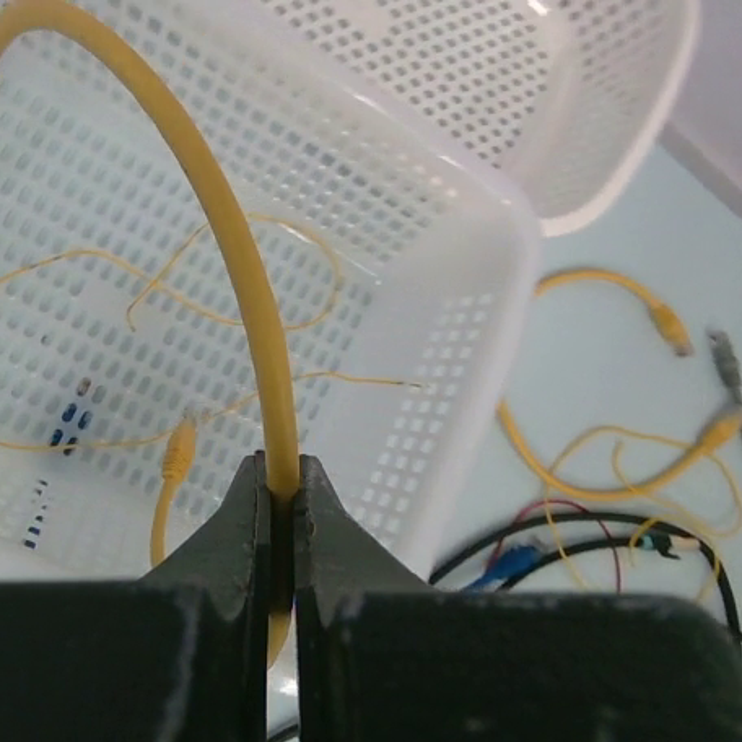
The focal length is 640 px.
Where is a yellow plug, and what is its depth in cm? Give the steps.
Location: (671, 329)
Endpoints: (654, 303), (689, 355)
Span in pixels = √((689 - 654)² + (355 - 303)²) = 63 px
Physical span ≈ 4.6 cm
Depth = focal length × physical span / span in pixels = 640 × 4.6 / 63 = 46.7 cm
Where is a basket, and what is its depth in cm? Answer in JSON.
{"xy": [558, 90], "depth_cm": 44.7}
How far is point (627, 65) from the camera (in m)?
0.406
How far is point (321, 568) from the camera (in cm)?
8.3
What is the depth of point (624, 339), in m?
0.457
